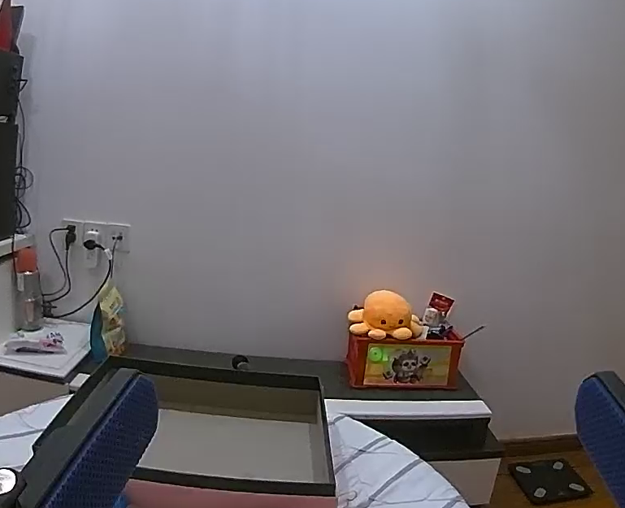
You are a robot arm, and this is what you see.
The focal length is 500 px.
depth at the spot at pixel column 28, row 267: 1.431 m
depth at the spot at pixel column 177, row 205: 1.540 m
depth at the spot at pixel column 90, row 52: 1.442 m
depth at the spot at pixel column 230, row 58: 1.470 m
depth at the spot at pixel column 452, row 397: 1.398 m
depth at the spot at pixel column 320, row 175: 1.544 m
